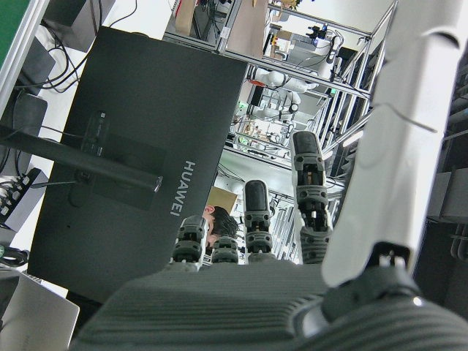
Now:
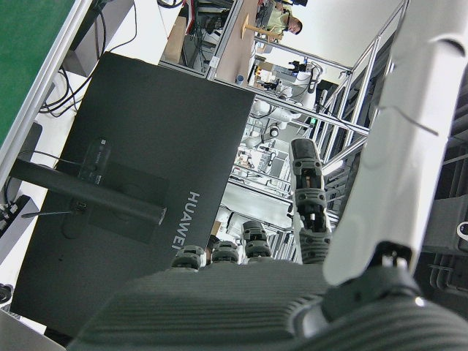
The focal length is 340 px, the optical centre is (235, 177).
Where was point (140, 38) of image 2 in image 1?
[141, 11]
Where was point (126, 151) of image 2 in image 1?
[124, 123]
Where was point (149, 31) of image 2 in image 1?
[151, 3]
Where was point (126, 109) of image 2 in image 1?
[123, 82]
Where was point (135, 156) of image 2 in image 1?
[133, 127]
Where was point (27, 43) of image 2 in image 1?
out of view
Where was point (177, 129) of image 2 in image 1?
[172, 100]
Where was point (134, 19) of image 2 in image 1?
out of view
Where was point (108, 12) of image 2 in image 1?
out of view
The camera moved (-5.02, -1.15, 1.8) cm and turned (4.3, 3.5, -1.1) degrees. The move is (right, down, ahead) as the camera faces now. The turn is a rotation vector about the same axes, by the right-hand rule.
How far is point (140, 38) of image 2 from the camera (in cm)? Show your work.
Match in image 1: (141, 11)
Lens distortion: small
Without the rotation = (141, 11) rotated by (-4.3, -3.5, 1.1) degrees = (125, 37)
Disparity in x = 125 - 140 = -15 px
Pixels from centre = 125 - 235 = -110 px
Depth = (focal length × move right - pixels from centre × move ahead) / disparity = (340 × (-5.02) - (-110) × 1.8) / (-15) = (-1706.8 - (-198)) / (-15) = -1508.8 / (-15) = 100.6 cm
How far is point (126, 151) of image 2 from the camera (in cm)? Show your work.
Match in image 1: (124, 123)
Lens distortion: small
Without the rotation = (124, 123) rotated by (-4.3, -3.5, 1.1) degrees = (103, 146)
Disparity in x = 103 - 126 = -23 px
Pixels from centre = 103 - 235 = -132 px
Depth = (focal length × move right - pixels from centre × move ahead) / disparity = (340 × (-5.02) - (-132) × 1.8) / (-23) = (-1706.8 - (-237.6)) / (-23) = -1469.2 / (-23) = 63.9 cm
